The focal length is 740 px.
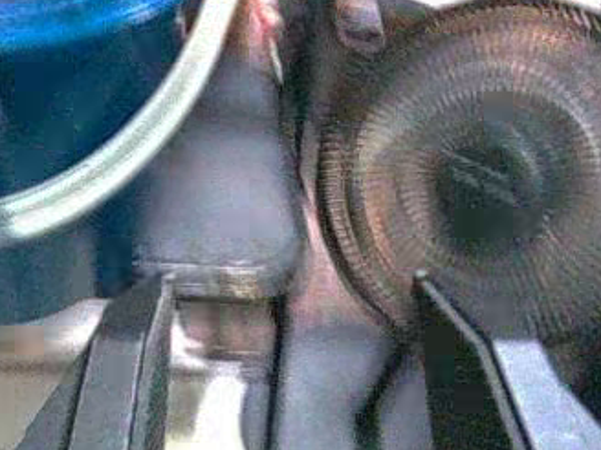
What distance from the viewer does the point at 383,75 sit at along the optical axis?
68.1 centimetres

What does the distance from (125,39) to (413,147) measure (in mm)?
375

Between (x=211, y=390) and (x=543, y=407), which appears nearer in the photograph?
(x=543, y=407)

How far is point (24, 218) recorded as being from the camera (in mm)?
401

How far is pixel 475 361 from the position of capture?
0.295 feet

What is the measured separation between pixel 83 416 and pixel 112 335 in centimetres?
1.1

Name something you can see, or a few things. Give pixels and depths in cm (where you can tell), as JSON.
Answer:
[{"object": "bucket", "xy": [46, 117]}, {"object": "floor fan", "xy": [508, 167], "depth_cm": 64.8}]

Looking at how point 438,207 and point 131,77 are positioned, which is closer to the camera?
point 131,77

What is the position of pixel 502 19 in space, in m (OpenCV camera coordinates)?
(0.170, -0.175, 0.644)

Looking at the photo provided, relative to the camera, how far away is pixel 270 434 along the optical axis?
0.907 metres

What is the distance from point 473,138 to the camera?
2.152 feet

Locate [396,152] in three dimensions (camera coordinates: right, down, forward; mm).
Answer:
(85, -66, 682)

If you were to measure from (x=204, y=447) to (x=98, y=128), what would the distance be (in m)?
0.615

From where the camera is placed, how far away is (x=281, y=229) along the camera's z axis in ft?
2.169

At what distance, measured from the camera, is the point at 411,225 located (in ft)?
2.247

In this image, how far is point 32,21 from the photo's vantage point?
0.306 m

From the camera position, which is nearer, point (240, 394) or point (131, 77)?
point (131, 77)

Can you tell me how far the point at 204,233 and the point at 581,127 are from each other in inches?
12.79
